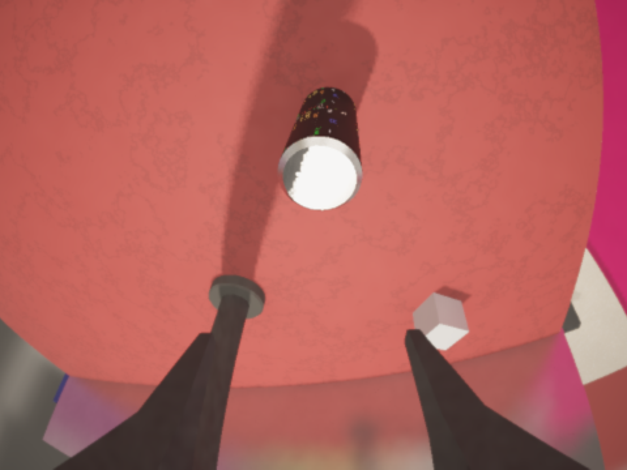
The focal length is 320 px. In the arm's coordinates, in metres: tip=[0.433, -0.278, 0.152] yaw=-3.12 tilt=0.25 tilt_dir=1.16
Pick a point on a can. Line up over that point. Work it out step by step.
Can: pixel (323, 152)
Where the gripper would land: (326, 180)
Offset right in the picture ≈ -0.003 m
Offset up in the picture ≈ 0.019 m
Picture right, in the arm's axes = (cos(yaw), sin(yaw)) = (cos(-3.12), sin(-3.12)) = (-1.000, -0.022)
Picture up, in the arm's axes = (-sin(yaw), cos(yaw)) = (0.022, -1.000)
Move = offset right × picture right + offset up × picture up = -0.003 × (-1.000, -0.022) + 0.019 × (0.022, -1.000) = (0.003, -0.019) m
New position = tip + move = (0.433, -0.278) + (0.003, -0.019) = (0.436, -0.297) m
Distance to move = √(0.003² + (-0.019)²) = 0.019 m
Lined up already (within 0.02 m)? 0.019 < 0.02, so yes
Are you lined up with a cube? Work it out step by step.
Cube: pixel (440, 320)
Where the gripper would land: (326, 180)
Offset right in the picture ≈ 0.165 m
Offset up in the picture ≈ -0.259 m
Picture right, in the arm's axes = (cos(yaw), sin(yaw)) = (cos(-3.12), sin(-3.12)) = (-1.000, -0.022)
Picture up, in the arm's axes = (-sin(yaw), cos(yaw)) = (0.022, -1.000)
Move = offset right × picture right + offset up × picture up = 0.165 × (-1.000, -0.022) + (-0.259) × (0.022, -1.000) = (-0.171, 0.255) m
New position = tip + move = (0.433, -0.278) + (-0.171, 0.255) = (0.262, -0.023) m
Distance to move = √((-0.171)² + 0.255²) = 0.307 m
Lined up (within 0.02 m)? 0.307 ≥ 0.02, so no
